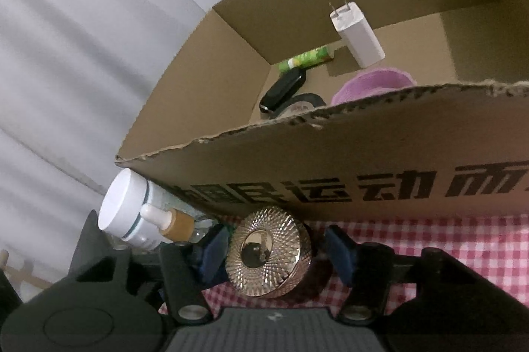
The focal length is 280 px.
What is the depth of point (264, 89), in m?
0.328
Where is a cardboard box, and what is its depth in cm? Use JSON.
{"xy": [383, 131], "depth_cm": 7.7}
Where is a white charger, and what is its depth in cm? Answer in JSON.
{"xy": [357, 37], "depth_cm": 20.9}
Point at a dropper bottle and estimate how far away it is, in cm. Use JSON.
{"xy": [170, 223], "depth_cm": 15.9}
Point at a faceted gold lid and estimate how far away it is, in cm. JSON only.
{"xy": [267, 251], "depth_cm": 13.7}
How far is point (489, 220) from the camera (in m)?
0.118
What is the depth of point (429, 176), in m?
0.095
